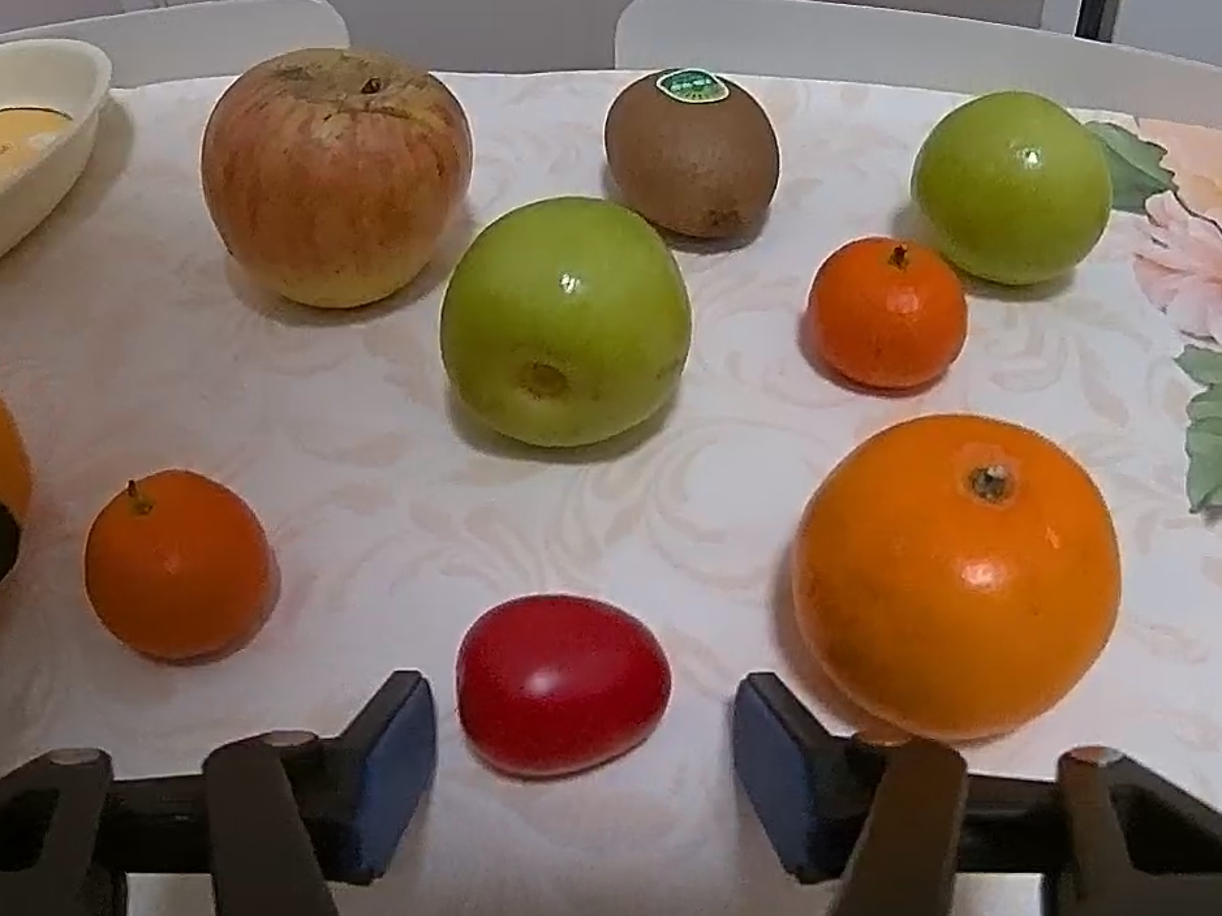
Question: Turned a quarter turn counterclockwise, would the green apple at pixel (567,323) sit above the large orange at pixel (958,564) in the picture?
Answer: no

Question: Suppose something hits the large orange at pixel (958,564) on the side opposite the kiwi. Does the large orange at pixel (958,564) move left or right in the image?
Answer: left

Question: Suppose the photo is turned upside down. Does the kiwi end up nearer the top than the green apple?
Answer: no

